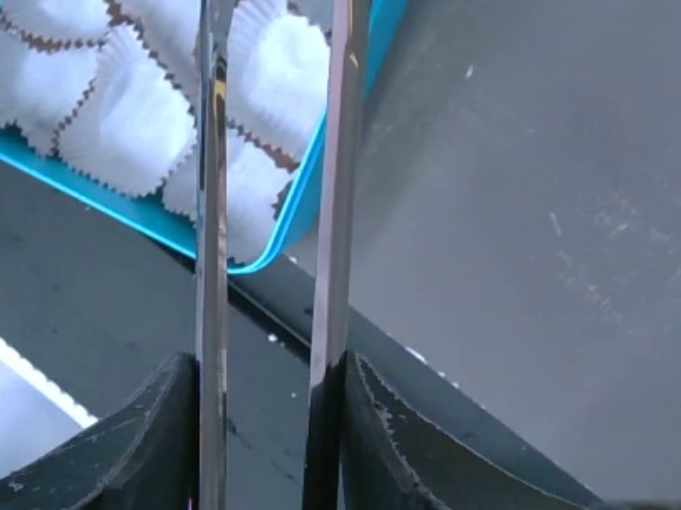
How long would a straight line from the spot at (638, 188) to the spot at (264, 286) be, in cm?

18.4 centimetres.

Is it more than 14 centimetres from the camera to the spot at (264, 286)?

Yep.

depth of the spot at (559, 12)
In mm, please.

287 millimetres.

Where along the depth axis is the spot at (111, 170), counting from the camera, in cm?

31.7 centimetres.

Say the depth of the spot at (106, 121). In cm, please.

31.4 centimetres.

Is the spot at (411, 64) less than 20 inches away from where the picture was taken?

Yep.

